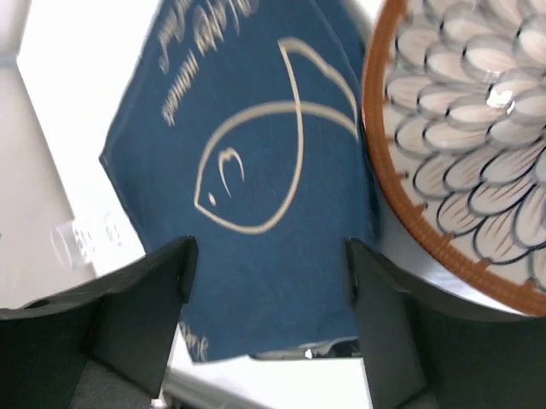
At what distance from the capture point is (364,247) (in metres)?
0.13

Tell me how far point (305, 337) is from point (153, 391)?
23.6 cm

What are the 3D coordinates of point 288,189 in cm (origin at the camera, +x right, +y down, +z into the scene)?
(0.7, -1.1, 28.8)

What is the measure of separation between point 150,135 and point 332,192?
0.895 feet

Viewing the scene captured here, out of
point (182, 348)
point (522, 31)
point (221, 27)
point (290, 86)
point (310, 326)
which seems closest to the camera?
point (522, 31)

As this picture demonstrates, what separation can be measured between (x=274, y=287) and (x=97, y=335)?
0.890 feet

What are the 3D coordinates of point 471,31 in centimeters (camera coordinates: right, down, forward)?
(9.9, -8.9, 17.3)

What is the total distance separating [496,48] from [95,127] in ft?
1.81

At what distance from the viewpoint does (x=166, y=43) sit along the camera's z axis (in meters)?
0.35

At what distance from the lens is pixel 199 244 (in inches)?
16.35

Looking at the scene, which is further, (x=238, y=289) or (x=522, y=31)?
(x=238, y=289)

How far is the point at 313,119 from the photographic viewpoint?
0.827 ft

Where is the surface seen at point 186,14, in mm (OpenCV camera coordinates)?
(-89, -179, 315)

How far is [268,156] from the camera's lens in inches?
11.60

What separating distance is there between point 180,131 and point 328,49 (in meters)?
0.21

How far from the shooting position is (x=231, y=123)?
31.5cm

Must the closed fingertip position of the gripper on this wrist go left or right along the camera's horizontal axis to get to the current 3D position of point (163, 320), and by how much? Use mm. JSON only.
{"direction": "left", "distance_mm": 35}

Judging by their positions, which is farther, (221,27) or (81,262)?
(81,262)

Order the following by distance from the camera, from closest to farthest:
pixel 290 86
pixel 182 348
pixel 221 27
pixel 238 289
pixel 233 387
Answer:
pixel 290 86 < pixel 221 27 < pixel 238 289 < pixel 233 387 < pixel 182 348

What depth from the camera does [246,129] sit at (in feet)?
1.00

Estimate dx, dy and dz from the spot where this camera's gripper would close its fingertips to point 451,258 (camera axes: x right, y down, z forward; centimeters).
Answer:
(9.7, 1.1, 2.8)

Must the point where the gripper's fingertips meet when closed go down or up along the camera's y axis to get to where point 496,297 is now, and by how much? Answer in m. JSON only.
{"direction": "down", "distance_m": 0.029}

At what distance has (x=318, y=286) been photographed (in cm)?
29.6

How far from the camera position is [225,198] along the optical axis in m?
0.35

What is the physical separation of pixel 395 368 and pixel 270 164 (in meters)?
0.23

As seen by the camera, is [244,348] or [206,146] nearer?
[206,146]

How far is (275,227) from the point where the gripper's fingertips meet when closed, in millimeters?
165
